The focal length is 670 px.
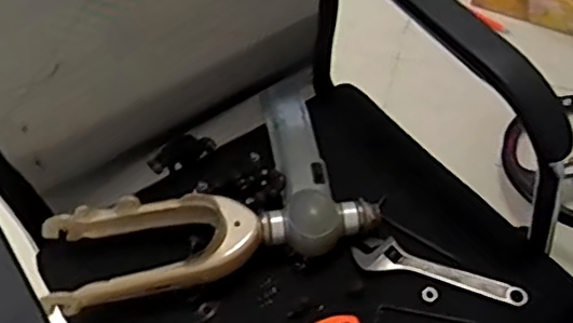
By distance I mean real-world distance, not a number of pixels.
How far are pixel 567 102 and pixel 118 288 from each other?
1106 mm

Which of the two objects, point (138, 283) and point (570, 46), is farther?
point (570, 46)

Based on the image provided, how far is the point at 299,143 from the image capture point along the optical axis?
0.826 metres

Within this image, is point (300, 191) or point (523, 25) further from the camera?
point (523, 25)

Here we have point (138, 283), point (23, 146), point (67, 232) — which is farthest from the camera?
point (23, 146)

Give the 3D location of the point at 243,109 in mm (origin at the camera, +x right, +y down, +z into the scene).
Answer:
(-57, -69, 903)

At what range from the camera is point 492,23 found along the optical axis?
1642mm

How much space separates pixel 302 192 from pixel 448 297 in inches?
7.84

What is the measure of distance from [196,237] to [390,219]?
22.3 cm

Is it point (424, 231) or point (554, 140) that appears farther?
point (424, 231)

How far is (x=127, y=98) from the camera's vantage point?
164.7 centimetres

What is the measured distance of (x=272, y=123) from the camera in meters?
0.855

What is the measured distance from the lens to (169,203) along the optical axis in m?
0.753

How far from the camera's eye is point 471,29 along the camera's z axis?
0.667m

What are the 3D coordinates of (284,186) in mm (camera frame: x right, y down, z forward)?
(-2, 29, 772)

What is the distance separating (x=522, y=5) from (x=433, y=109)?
1.092 feet

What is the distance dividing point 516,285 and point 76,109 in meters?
1.152

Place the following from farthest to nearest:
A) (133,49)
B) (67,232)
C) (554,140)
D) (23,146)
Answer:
(133,49) → (23,146) → (67,232) → (554,140)

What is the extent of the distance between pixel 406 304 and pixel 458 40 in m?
0.281

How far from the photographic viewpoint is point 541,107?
24.81 inches

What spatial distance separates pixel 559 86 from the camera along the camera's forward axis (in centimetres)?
155.1

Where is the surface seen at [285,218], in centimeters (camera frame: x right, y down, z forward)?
(-0.1, 6.3, 74.2)

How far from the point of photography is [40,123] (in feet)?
4.932
